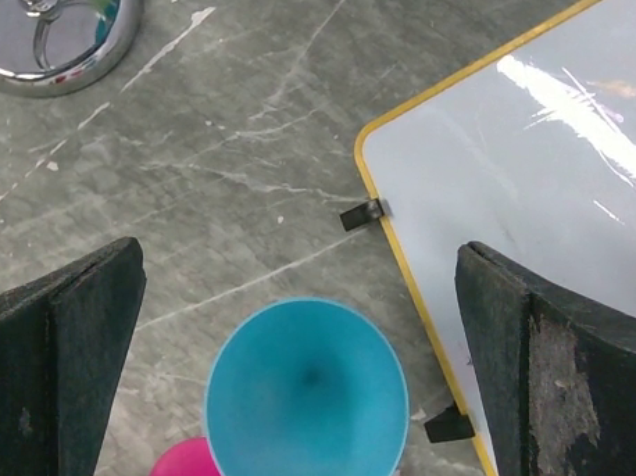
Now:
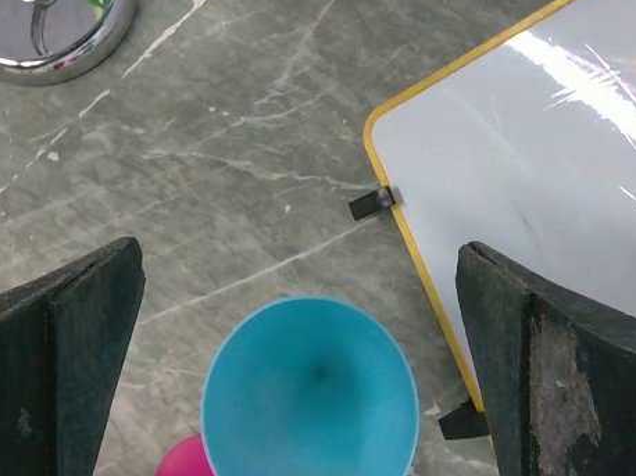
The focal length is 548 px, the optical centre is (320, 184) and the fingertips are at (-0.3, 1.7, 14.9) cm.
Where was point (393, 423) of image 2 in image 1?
[384, 423]
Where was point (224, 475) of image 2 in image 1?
[226, 469]
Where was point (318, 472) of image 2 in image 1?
[311, 469]
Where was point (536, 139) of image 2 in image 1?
[518, 155]
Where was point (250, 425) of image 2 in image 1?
[247, 424]
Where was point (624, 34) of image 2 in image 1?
[598, 59]
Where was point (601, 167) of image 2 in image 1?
[578, 182]
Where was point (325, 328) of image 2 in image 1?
[318, 332]
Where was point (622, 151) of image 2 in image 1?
[597, 168]
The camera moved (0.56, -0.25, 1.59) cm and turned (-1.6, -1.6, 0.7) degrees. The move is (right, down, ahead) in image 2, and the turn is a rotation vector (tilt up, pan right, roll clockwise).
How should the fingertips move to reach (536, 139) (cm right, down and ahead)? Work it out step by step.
Match in image 1: (518, 155)
Lens distortion: small
With the camera's turn undone = (518, 155) rotated by (1.6, 1.6, -0.7) degrees = (535, 137)
Disparity in y = 137 - 139 = -2 px, too small to triangulate
Depth by eye ≈ 30.2 cm
Right of the camera = (x - centre x) · depth / focal length = (536 - 320) · 30.2 / 548 = 11.9 cm
Down from the camera = (y - centre y) · depth / focal length = (139 - 184) · 30.2 / 548 = -2.5 cm
From the fingertips = (right, down, depth) - fingertips = (11.9, -2.5, 30.2) - (-0.3, 1.7, 14.9) = (12.2, -4.2, 15.3) cm
Between the fingers? no
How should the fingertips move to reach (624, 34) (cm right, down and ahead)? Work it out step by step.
Match in image 1: (598, 59)
Lens distortion: small
With the camera's turn undone = (598, 59) rotated by (1.6, 1.6, -0.7) degrees = (618, 37)
Disparity in x = 618 - 624 = -6 px, too small to triangulate
Depth by eye ≈ 27.6 cm
Right of the camera ≈ 15.5 cm
Down from the camera ≈ -7.7 cm
From the fingertips = (right, down, depth) - fingertips = (15.5, -7.7, 27.6) - (-0.3, 1.7, 14.9) = (15.8, -9.4, 12.7) cm
Between the fingers? no
